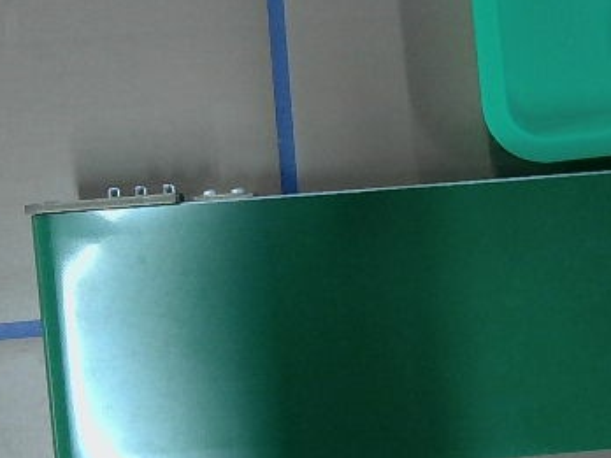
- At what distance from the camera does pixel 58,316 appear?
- 42.2 cm
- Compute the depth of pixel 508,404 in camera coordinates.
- 43.4 cm
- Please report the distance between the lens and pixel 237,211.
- 42.3 cm
